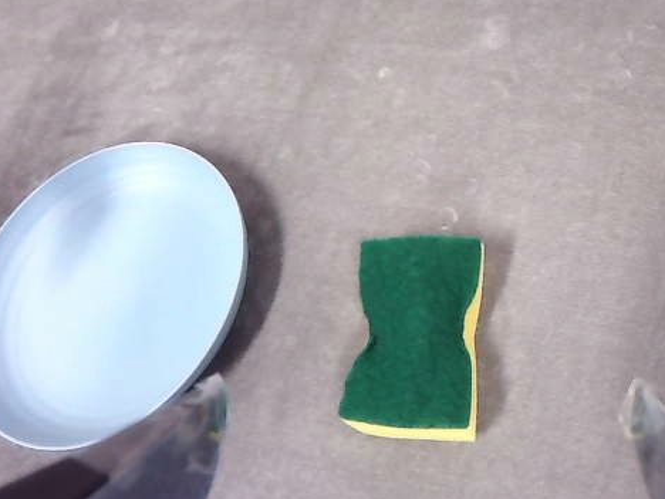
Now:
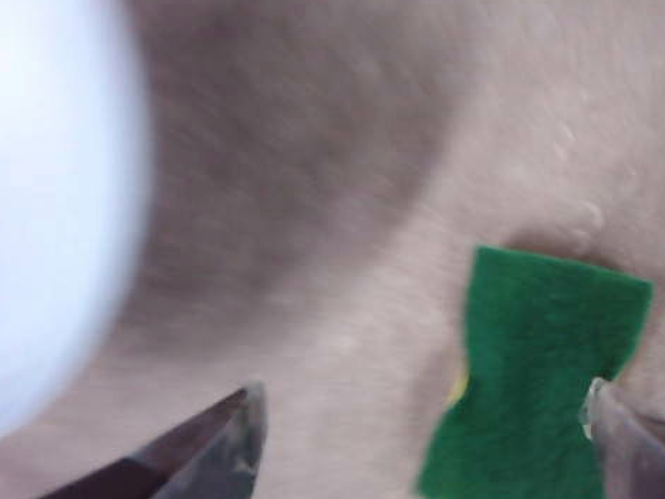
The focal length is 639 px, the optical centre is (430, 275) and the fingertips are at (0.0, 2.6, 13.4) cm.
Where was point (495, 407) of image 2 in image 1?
[385, 342]
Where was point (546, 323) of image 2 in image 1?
[410, 278]
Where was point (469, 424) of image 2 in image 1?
[371, 360]
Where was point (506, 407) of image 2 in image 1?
[394, 342]
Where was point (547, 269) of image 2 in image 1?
[407, 243]
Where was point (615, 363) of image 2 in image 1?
[464, 297]
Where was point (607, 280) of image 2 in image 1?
[448, 242]
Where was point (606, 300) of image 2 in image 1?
[449, 255]
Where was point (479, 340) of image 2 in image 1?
[371, 303]
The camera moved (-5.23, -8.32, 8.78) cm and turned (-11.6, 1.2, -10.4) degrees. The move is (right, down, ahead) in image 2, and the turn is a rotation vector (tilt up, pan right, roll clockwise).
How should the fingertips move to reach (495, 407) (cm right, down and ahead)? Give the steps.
In image 1: (385, 342)
Lens distortion: small
Corrected for the turn = (385, 342) rotated by (11.6, -1.2, 10.4) degrees = (372, 202)
Disparity in y = 202 - 407 = -205 px
Pixels from centre = 202 - 275 = -73 px
Depth = (focal length * move down - pixels from centre * move ahead) / disparity = (639 * (-8.32) - (-73) * 8.78) / (-205) = (-5316.48 - (-640.94)) / (-205) = -4675.54 / (-205) = 22.8 cm
Right of the camera = (x - centre x) * depth / focal length = (495 - 430) * 22.8 / 639 = 2.3 cm
Down from the camera = (y - centre y) * depth / focal length = (407 - 275) * 22.8 / 639 = 4.7 cm
From the fingertips = (right, down, depth) - fingertips = (2.3, 4.7, 22.8) - (0.0, 2.6, 13.4) = (2.3, 2.1, 9.4) cm
Would the fingertips close on that exact spot? no
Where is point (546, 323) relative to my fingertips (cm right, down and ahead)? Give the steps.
In image 1: (410, 278)
Lens distortion: small
Corrected for the turn = (410, 278) rotated by (11.6, -1.2, 10.4) degrees = (408, 143)
Disparity in y = 143 - 323 = -180 px
Pixels from centre = 143 - 275 = -132 px
Depth = (focal length * move down - pixels from centre * move ahead) / disparity = (639 * (-8.32) - (-132) * 8.78) / (-180) = (-5316.48 - (-1158.96)) / (-180) = -4157.52 / (-180) = 23.1 cm
Right of the camera = (x - centre x) * depth / focal length = (546 - 430) * 23.1 / 639 = 4.2 cm
Down from the camera = (y - centre y) * depth / focal length = (323 - 275) * 23.1 / 639 = 1.7 cm
From the fingertips = (right, down, depth) - fingertips = (4.2, 1.7, 23.1) - (0.0, 2.6, 13.4) = (4.2, -0.9, 9.7) cm
Would the fingertips close on that exact spot? no
